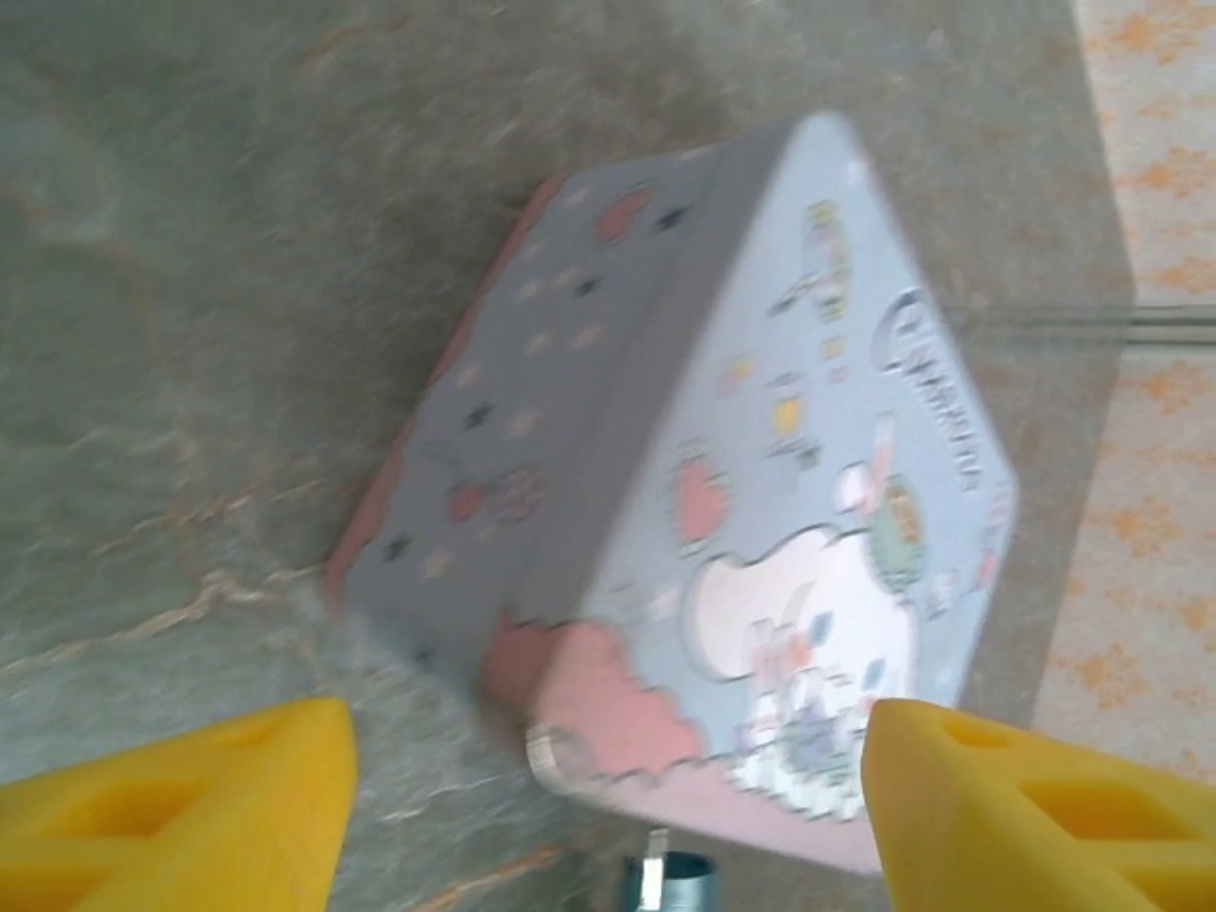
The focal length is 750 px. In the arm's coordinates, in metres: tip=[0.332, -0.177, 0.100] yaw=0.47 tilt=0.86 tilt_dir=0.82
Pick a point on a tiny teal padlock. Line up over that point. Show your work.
Tiny teal padlock: pixel (669, 882)
Where the gripper would land: (505, 682)
Offset right in the image ≈ 0.109 m
Offset up in the image ≈ -0.135 m
Image right, in the arm's axes = (cos(yaw), sin(yaw)) = (cos(0.47), sin(0.47)) = (0.892, 0.453)
Image up, in the arm's axes = (-sin(yaw), cos(yaw)) = (-0.453, 0.892)
Move = offset right × image right + offset up × image up = 0.109 × (0.892, 0.453) + (-0.135) × (-0.453, 0.892) = (0.158, -0.071) m
Target = tip + move = (0.332, -0.177) + (0.158, -0.071) = (0.490, -0.248) m
Length of the move = √(0.158² + (-0.071)²) = 0.173 m
Lined up already (within 0.02 m)? 0.173 ≥ 0.02, so no
